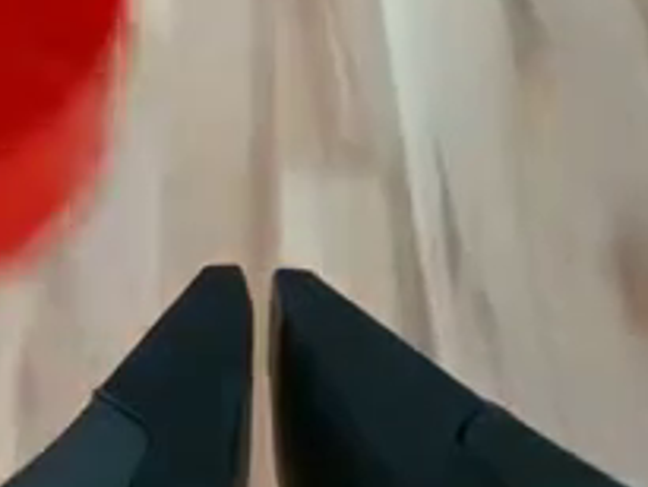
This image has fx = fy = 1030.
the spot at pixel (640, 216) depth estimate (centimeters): 34.8
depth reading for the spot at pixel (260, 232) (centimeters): 35.9
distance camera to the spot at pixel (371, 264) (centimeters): 34.7
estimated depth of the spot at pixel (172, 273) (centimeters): 35.3
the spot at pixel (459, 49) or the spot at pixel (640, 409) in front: spot at pixel (640, 409)
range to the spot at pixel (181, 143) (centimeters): 38.9
